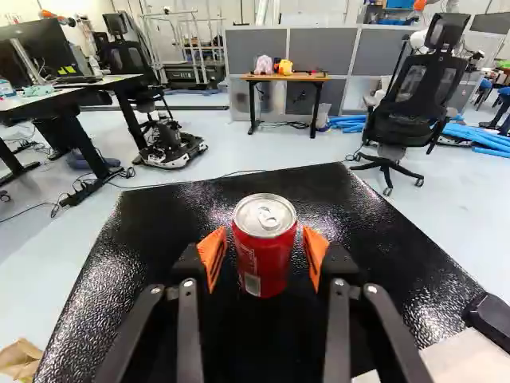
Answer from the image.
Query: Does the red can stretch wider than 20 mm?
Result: Yep
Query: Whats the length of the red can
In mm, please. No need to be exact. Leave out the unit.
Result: 106
